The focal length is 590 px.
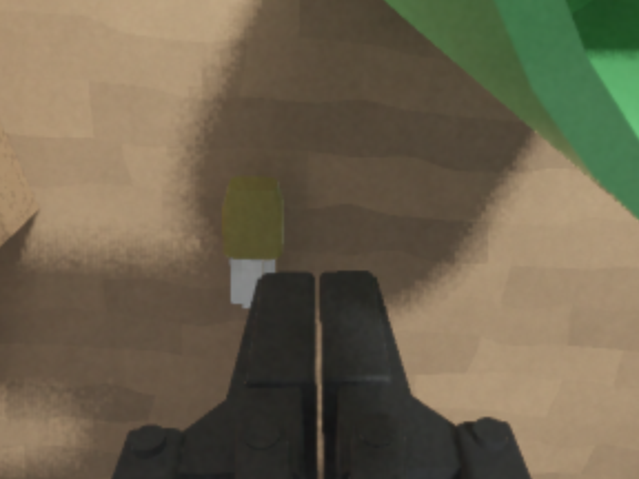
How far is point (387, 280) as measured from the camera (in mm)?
166

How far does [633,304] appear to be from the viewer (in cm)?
17.0

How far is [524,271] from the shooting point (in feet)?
0.54

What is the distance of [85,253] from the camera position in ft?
0.53

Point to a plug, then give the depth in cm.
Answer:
(251, 231), 14.5 cm
